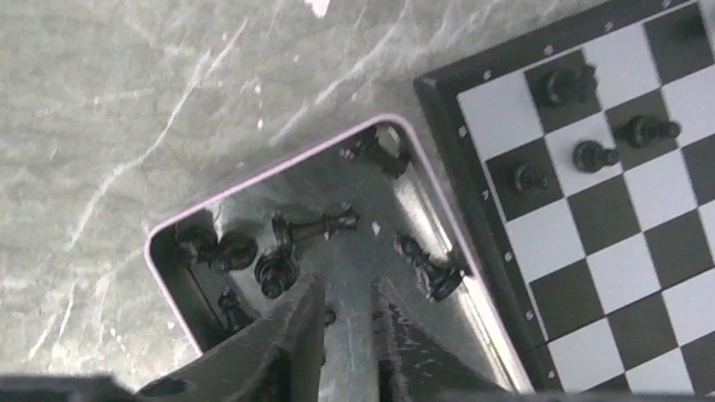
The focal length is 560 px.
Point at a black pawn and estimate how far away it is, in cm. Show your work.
Pixel: (595, 158)
Opposite edges: (573, 156), (619, 156)
Span in the image = 619 - 573 = 46 px
True span ≈ 2.2 cm
Distance = focal length · true span / span in the image = 560 · 2.2 / 46 = 26.8 cm
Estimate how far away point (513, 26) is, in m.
0.269
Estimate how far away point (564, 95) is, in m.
0.255
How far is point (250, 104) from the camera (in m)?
0.257
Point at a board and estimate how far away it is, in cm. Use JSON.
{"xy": [700, 269], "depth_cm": 27.8}
